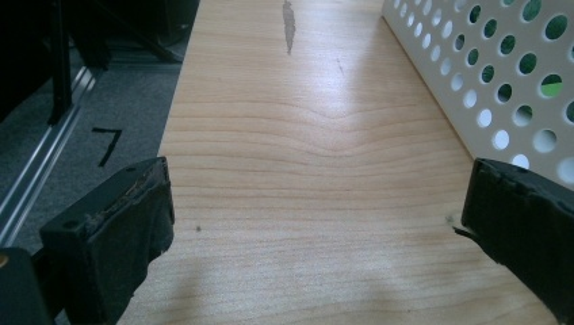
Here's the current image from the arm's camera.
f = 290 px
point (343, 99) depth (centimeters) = 18.2
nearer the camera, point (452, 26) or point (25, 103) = point (452, 26)
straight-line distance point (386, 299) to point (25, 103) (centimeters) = 119.9
